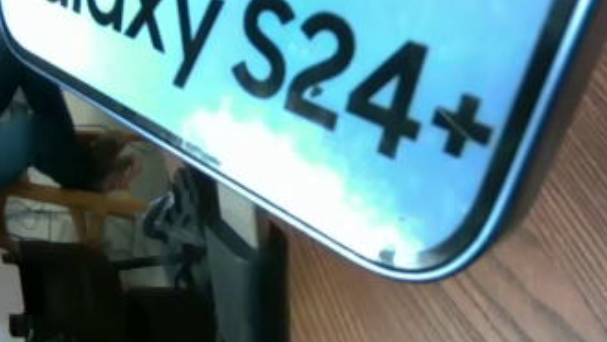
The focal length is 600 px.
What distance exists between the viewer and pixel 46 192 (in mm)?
1999

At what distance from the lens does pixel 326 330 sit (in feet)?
1.227

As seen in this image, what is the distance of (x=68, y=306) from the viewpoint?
12.78 inches

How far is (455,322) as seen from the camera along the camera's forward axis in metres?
0.301

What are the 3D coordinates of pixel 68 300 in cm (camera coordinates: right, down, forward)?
(-13.3, 7.3, 32.6)

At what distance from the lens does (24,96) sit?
195.6 centimetres

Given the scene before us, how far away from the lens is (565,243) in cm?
26.4

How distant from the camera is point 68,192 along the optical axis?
81.02 inches

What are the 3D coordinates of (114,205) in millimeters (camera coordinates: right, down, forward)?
(-703, 127, 2184)

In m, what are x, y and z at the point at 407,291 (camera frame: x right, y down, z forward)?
(0.057, 0.067, 0.328)

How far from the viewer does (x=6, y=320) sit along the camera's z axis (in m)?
0.303

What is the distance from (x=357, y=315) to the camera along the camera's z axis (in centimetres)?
35.4
